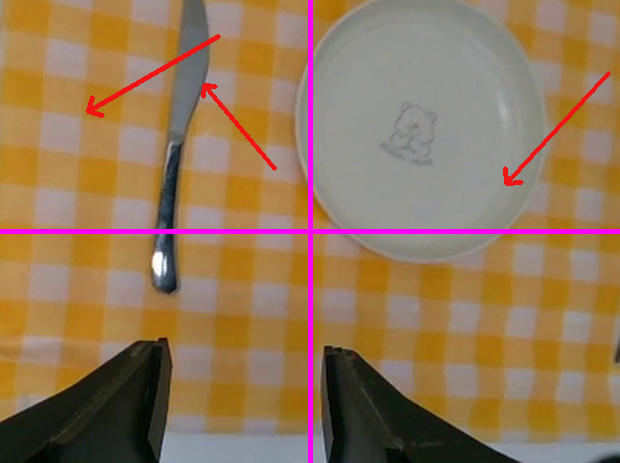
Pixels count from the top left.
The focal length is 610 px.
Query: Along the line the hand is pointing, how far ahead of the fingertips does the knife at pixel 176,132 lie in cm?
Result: 27.6
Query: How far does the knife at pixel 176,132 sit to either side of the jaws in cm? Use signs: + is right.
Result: -5.9
